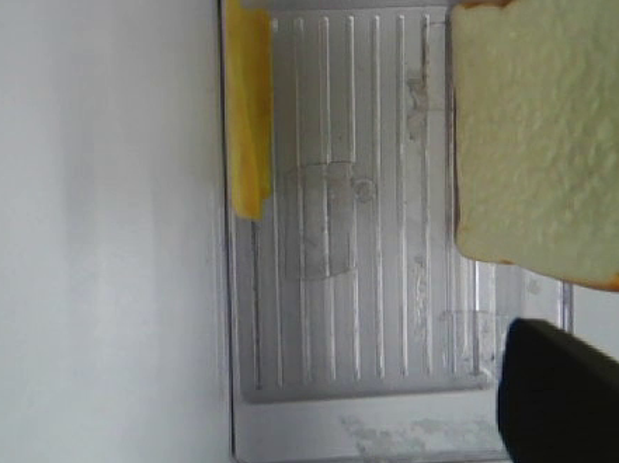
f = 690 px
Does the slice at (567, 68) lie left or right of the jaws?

Right

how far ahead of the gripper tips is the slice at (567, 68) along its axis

4.8 in

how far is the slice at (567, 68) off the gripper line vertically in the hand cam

1.2 in up

